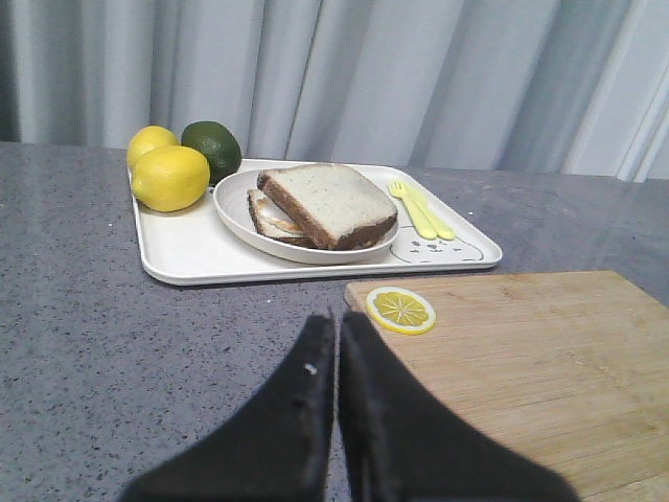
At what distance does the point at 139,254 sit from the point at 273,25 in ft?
1.212

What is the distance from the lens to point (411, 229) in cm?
60.4

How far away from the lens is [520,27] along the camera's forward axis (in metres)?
0.807

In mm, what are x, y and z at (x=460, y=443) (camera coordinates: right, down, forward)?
(17, 29, 69)

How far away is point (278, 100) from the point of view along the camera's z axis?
707 mm

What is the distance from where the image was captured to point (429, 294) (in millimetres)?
457

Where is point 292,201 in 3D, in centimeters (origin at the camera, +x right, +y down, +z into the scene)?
(-4.1, -2.5, 48.1)

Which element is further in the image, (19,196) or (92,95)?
(92,95)

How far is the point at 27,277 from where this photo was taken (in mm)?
392

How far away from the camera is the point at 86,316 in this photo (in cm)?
36.6

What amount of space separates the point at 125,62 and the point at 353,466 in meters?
0.626

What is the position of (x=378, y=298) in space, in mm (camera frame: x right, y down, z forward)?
(36, 59, 428)

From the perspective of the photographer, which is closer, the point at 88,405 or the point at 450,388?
the point at 88,405

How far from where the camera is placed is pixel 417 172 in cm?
81.3

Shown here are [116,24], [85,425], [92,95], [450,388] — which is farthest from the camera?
[92,95]

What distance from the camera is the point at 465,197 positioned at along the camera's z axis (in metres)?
0.748

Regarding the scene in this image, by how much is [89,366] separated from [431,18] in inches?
25.51

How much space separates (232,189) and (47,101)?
0.260 metres

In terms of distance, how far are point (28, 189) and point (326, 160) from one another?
1.397ft

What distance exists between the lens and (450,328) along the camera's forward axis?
1.361 ft

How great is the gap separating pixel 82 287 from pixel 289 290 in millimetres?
162

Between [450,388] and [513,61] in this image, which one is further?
[513,61]

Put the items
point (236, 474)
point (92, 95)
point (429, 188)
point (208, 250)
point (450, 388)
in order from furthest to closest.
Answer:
1. point (429, 188)
2. point (92, 95)
3. point (208, 250)
4. point (450, 388)
5. point (236, 474)
